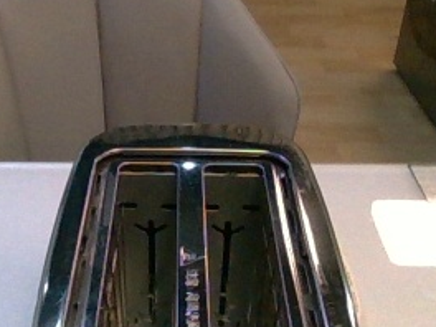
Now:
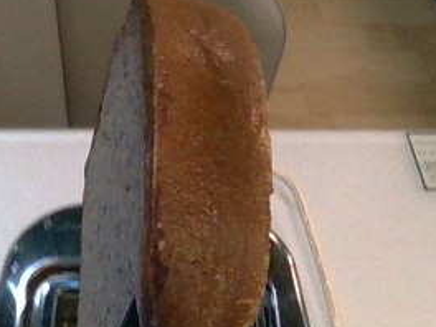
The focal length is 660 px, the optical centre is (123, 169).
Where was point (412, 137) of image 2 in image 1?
[413, 168]
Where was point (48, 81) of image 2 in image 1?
hidden
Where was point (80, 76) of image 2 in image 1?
hidden
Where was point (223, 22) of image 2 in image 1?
moved
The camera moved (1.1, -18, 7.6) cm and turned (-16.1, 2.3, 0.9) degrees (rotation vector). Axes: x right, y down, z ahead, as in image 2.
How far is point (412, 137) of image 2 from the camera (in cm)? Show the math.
Same point in image 1: (413, 168)
Lens distortion: small
Corrected for the turn = (413, 168) rotated by (16.1, -2.3, -0.9) degrees = (392, -26)
Parallax in y = -26 − 137 = -163 px
Pixels from centre = -26 − 169 = -195 px
Depth = (focal length × move down − pixels from centre × move ahead) ÷ parallax = (660 × (-18) − (-195) × 7.6) ÷ (-163) = (-11880 − (-1482)) ÷ (-163) = -10398 ÷ (-163) = 63.8 cm
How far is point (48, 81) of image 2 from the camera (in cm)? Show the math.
Same point in image 1: hidden, so can't triangulate
Depth ≈ 83.8 cm
